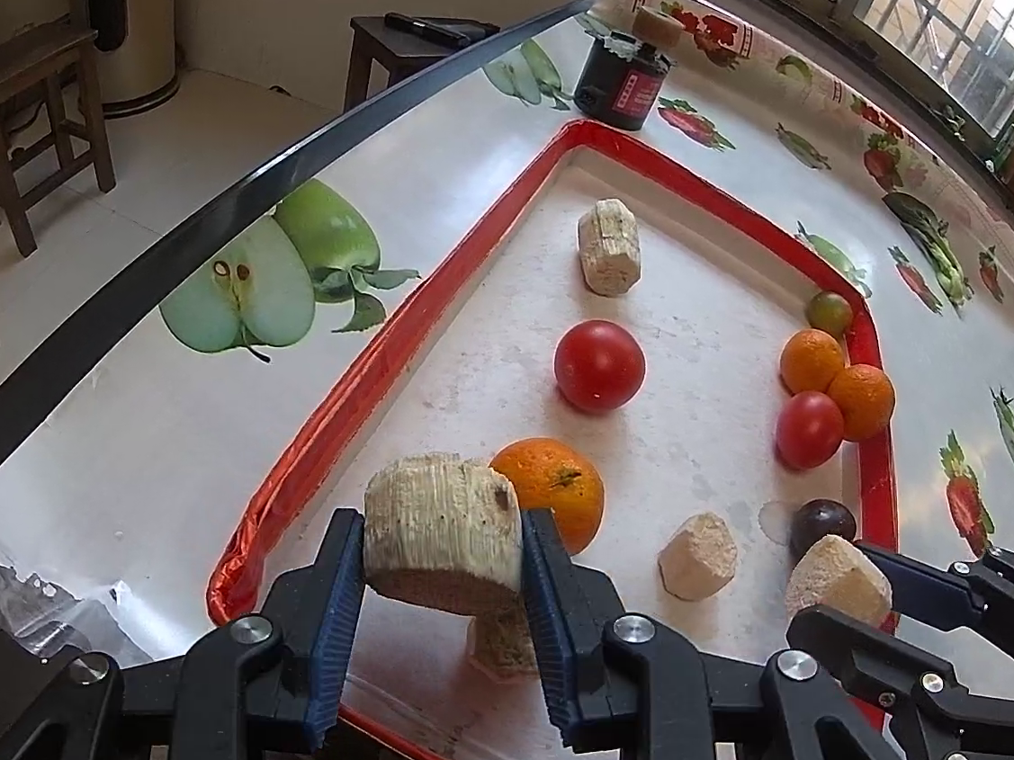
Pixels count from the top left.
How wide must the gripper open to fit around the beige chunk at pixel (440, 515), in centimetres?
3.1 centimetres
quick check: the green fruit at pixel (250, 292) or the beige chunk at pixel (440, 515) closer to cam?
the beige chunk
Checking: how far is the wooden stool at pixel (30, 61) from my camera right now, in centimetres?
84.3 centimetres
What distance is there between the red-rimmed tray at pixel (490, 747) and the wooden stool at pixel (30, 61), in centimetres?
144.7 centimetres
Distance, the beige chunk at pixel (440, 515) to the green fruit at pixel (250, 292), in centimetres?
11.3 centimetres
